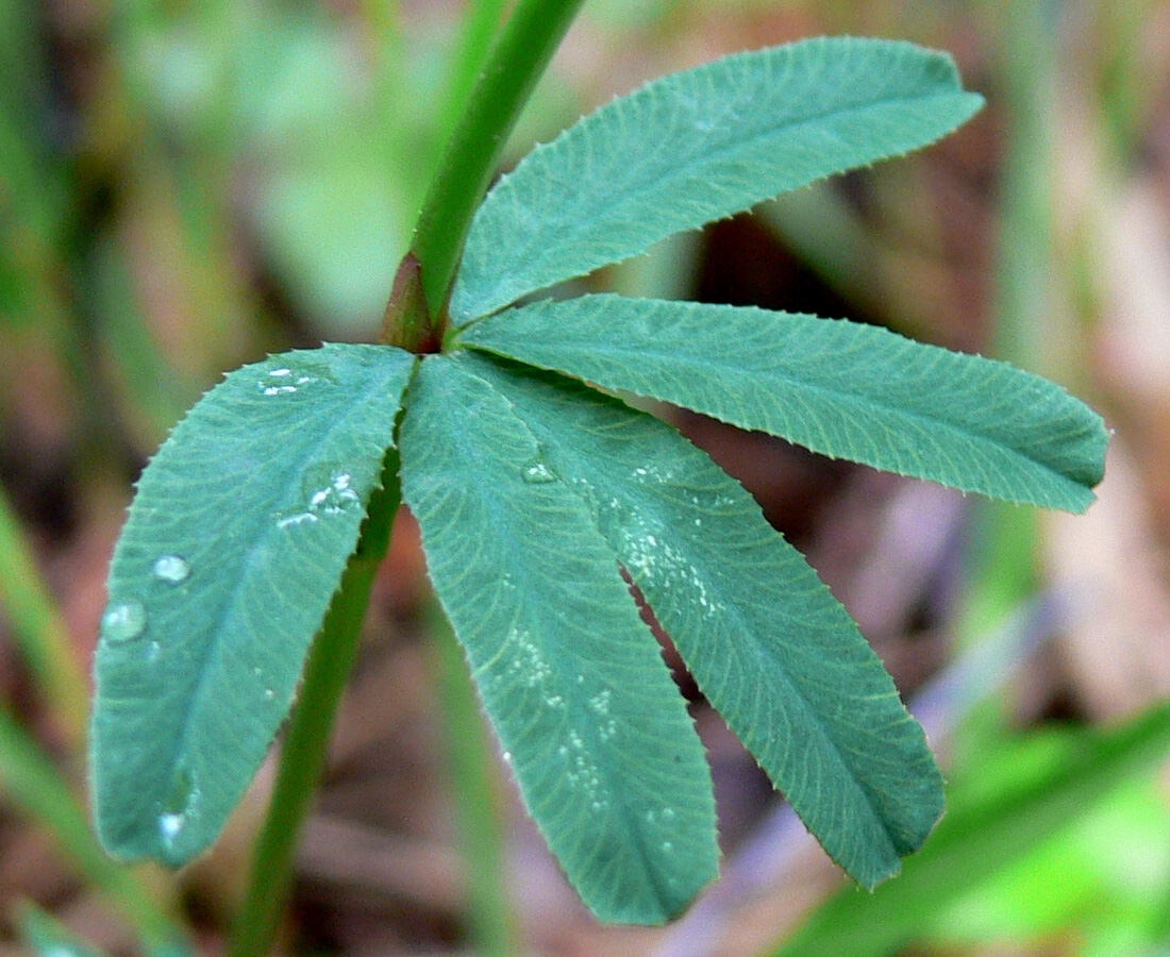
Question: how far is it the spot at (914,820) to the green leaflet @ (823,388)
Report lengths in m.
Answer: Approx. 0.029 m.

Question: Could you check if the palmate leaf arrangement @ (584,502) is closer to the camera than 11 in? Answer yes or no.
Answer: Yes.

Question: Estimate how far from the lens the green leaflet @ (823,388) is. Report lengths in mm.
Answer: Approx. 124 mm.

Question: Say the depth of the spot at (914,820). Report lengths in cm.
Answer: Approx. 11.5 cm.

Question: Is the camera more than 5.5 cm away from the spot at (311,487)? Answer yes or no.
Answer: Yes.

